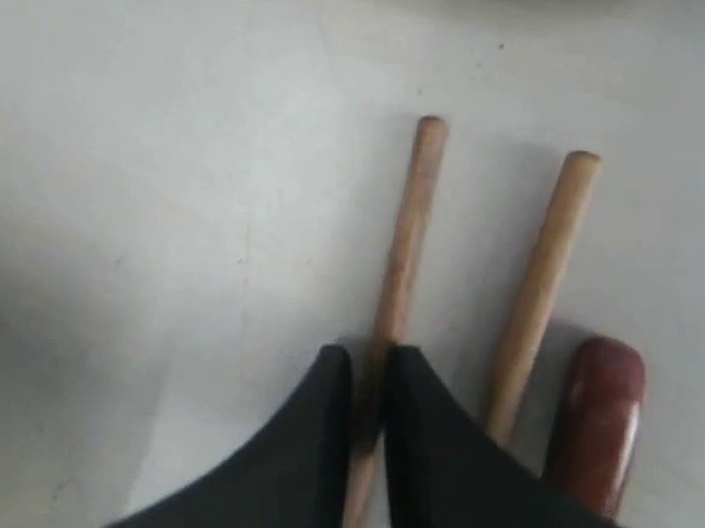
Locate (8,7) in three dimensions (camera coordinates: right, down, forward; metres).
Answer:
(-0.073, -0.054, 0.124)

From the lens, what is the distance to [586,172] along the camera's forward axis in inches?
4.52

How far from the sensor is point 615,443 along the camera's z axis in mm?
111

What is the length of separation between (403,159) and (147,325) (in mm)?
65

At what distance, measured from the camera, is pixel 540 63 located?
11.6 centimetres

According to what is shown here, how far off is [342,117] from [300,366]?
5.3 cm

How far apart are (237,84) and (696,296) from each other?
10.2 cm

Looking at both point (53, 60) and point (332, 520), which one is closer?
point (332, 520)

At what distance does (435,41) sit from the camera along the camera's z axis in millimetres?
117

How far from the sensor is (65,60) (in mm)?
124

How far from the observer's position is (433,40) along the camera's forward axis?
0.383 feet

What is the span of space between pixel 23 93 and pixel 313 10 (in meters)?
0.064

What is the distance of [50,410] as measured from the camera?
13.2 centimetres

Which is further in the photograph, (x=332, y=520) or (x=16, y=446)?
(x=16, y=446)

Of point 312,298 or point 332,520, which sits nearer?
point 332,520

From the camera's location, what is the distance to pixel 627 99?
0.377 ft

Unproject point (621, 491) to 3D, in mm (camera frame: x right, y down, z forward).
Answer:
(51, 43, 113)

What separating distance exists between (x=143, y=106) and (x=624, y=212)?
0.100m

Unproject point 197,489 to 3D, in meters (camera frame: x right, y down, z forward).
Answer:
(-0.017, 0.025, 0.067)

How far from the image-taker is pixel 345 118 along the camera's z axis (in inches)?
4.72

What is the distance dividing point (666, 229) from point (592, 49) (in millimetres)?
38
